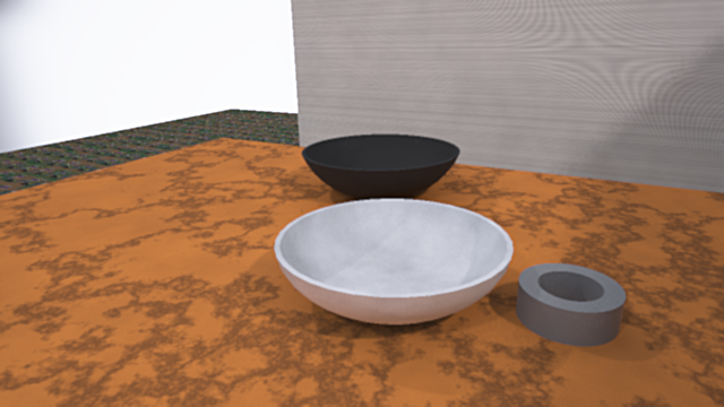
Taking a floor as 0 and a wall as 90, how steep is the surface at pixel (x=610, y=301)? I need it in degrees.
approximately 1 deg

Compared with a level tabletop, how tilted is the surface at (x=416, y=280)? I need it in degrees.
approximately 0 deg

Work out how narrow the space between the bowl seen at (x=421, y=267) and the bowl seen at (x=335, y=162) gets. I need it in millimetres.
approximately 55 mm

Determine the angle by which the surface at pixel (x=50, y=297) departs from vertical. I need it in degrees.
approximately 90 deg

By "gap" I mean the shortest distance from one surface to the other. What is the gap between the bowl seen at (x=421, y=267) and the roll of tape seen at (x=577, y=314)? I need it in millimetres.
approximately 9 mm

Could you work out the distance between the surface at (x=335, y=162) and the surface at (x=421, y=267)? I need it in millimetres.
approximately 223 mm

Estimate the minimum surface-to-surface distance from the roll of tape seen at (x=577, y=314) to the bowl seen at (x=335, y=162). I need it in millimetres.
approximately 145 mm

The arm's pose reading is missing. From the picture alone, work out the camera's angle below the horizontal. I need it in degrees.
approximately 20 deg

